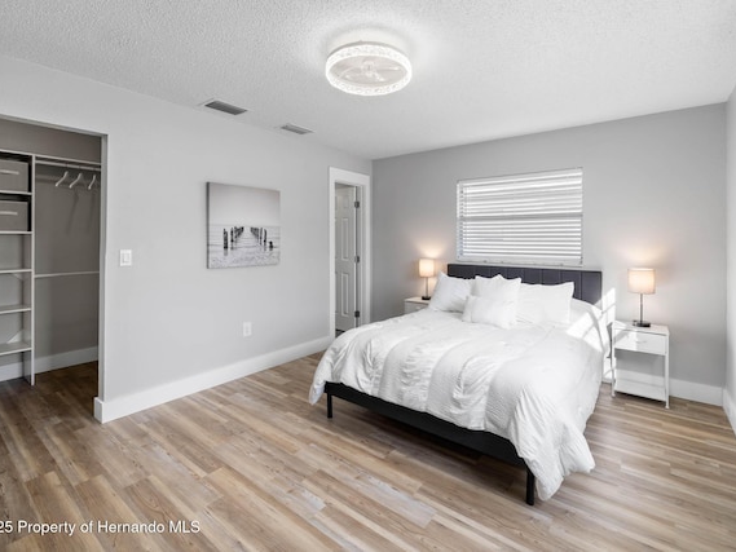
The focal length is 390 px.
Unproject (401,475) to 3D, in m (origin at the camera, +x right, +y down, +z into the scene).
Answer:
(0.20, 1.16, 2.28)

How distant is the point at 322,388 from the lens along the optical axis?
2.99 metres

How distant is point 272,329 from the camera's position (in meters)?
4.29

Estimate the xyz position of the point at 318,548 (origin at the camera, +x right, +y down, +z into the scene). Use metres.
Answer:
(-0.22, 1.20, 1.74)

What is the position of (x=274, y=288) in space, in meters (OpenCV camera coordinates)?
(-1.00, 0.14, 4.28)

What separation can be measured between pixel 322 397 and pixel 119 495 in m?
1.60

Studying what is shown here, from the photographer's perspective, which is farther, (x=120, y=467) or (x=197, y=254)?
(x=197, y=254)

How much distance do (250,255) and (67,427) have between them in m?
1.95

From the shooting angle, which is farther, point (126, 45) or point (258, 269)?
point (258, 269)

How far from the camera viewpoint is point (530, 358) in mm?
2332

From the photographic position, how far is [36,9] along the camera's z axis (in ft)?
6.71

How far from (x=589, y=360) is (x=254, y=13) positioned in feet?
9.75

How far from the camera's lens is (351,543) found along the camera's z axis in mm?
1767

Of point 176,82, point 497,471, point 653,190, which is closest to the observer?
point 497,471

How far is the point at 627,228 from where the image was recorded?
3558 mm

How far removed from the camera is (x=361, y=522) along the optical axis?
190 centimetres

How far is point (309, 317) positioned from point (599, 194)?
10.9 ft

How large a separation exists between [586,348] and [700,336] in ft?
4.16

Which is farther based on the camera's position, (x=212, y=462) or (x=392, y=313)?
(x=392, y=313)

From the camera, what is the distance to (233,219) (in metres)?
3.78

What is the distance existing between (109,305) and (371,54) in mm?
2587

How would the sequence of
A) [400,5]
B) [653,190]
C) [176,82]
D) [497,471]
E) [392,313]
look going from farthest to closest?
[392,313] > [653,190] > [176,82] > [497,471] > [400,5]

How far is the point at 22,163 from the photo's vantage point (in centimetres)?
348
